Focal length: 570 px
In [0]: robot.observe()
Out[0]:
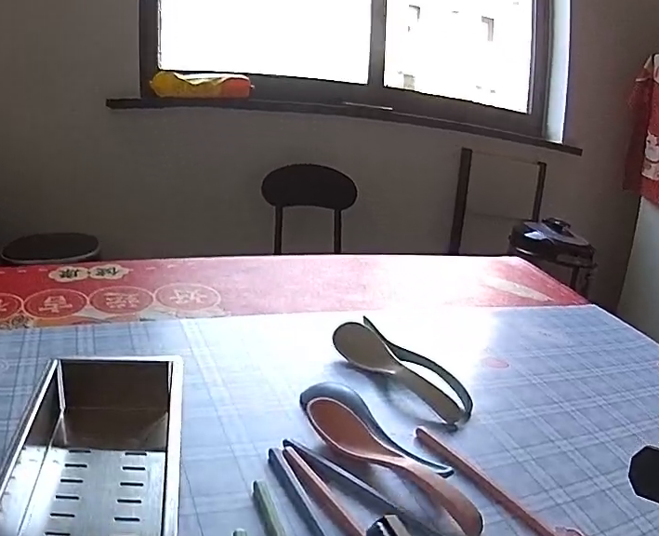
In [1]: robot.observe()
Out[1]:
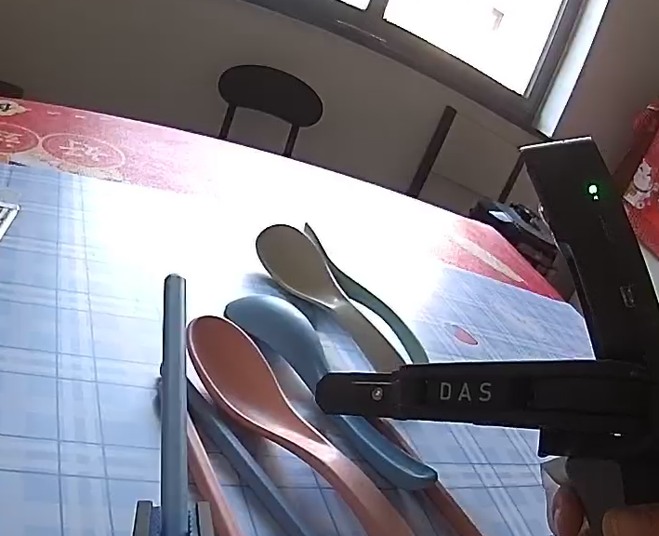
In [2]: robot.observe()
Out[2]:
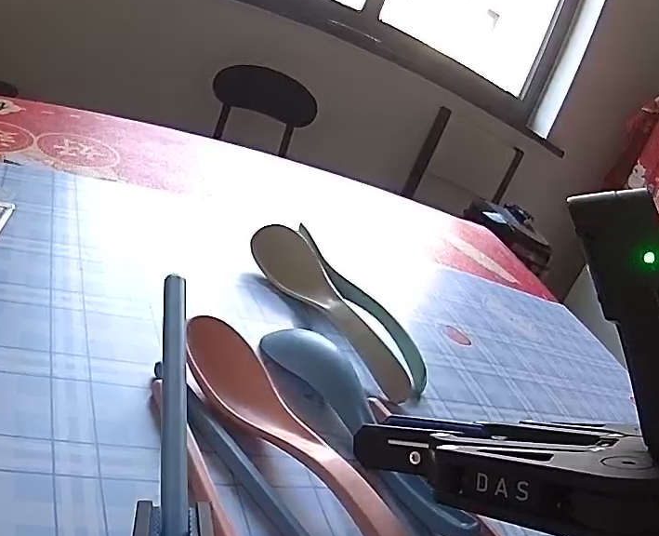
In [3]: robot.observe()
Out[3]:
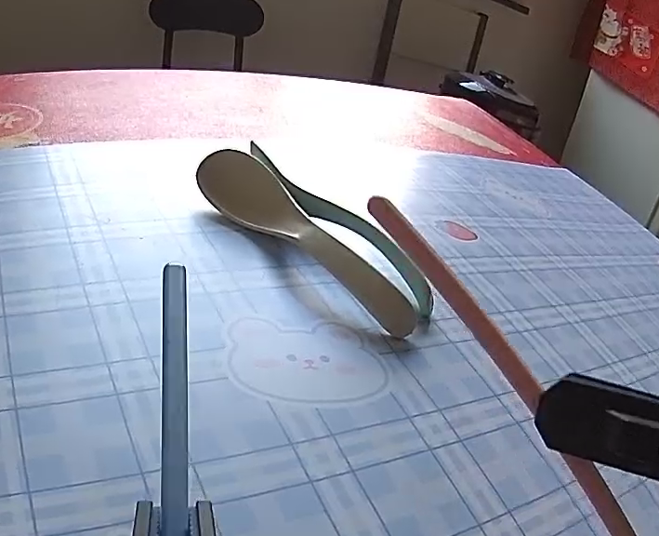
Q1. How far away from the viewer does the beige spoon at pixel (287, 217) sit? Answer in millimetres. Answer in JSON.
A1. {"value_mm": 288}

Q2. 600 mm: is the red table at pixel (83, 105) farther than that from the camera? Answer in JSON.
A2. {"value": false}

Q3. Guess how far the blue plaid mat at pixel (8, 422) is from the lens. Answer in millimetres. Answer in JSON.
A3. {"value_mm": 156}

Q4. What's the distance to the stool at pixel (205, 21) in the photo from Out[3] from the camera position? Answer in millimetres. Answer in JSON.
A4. {"value_mm": 1153}

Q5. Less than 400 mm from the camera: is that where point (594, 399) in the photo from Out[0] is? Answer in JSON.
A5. {"value": false}

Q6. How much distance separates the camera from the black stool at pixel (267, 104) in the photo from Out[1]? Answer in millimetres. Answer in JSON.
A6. {"value_mm": 1292}

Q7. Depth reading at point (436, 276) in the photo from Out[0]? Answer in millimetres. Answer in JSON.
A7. {"value_mm": 811}

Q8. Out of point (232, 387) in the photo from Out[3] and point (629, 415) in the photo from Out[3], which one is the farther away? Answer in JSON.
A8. {"value": "point (232, 387) in the photo from Out[3]"}

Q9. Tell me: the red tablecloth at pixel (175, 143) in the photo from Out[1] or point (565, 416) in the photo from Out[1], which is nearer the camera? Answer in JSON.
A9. {"value": "point (565, 416) in the photo from Out[1]"}

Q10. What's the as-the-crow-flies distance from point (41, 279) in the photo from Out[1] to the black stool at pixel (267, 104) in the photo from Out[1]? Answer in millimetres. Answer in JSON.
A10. {"value_mm": 1105}

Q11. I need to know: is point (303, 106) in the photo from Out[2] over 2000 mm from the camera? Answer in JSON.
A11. {"value": false}

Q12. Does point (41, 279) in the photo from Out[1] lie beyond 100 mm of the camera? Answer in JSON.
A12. {"value": true}

